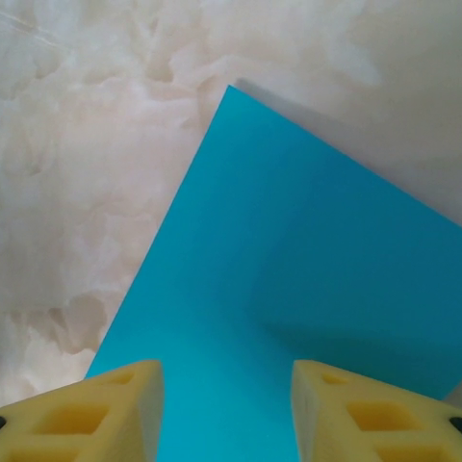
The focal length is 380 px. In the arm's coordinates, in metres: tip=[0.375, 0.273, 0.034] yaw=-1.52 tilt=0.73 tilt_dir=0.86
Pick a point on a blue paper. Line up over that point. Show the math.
Blue paper: pixel (289, 255)
Where the gripper would land: (271, 354)
Error right in the image: about 0.007 m
Error up in the image: about 0.030 m
Image right, in the arm's axes = (cos(yaw), sin(yaw)) = (cos(-1.52), sin(-1.52)) = (0.051, -0.999)
Image up, in the arm's axes = (-sin(yaw), cos(yaw)) = (0.999, 0.051)
Move = error right * image right + error up * image up = 0.007 * (0.051, -0.999) + 0.030 * (0.999, 0.051) = (0.030, -0.005) m
New position = tip + move = (0.375, 0.273) + (0.030, -0.005) = (0.405, 0.268) m
Length of the move = sqrt(0.030^2 + (-0.005)^2) = 0.030 m
Lined up before moving (within 0.02 m)? 0.030 >= 0.02, so no
